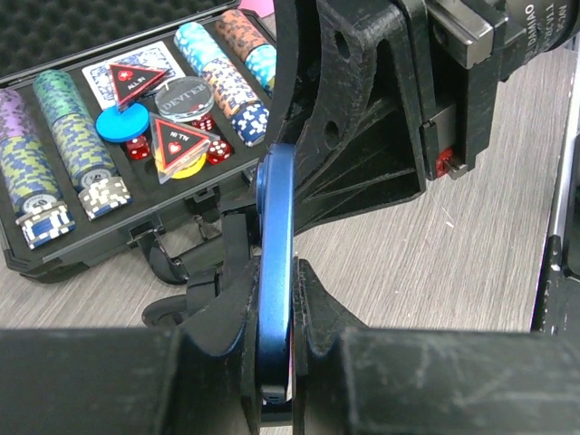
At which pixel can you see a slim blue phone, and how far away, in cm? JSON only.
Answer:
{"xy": [274, 236], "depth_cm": 10.1}

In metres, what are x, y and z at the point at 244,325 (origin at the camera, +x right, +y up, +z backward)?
(-0.010, -0.023, -0.083)

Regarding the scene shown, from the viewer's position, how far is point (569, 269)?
38.8 cm

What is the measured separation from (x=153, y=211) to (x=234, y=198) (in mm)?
87

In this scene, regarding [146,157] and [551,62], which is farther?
[551,62]

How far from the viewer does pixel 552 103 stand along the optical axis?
50.6 cm

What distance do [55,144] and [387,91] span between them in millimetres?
354

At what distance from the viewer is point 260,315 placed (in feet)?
0.294

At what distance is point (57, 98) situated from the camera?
36.9cm

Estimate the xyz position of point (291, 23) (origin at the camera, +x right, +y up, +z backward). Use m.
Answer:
(0.000, 0.063, -0.127)

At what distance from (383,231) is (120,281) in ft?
0.859

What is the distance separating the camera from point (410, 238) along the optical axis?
40.2cm

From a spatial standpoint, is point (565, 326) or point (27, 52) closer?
point (565, 326)

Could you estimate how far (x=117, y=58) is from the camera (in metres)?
0.413

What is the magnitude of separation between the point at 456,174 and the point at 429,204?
269 mm

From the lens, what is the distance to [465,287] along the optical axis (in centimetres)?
38.0

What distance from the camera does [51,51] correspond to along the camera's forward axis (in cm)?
41.7

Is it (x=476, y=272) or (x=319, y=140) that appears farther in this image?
(x=476, y=272)
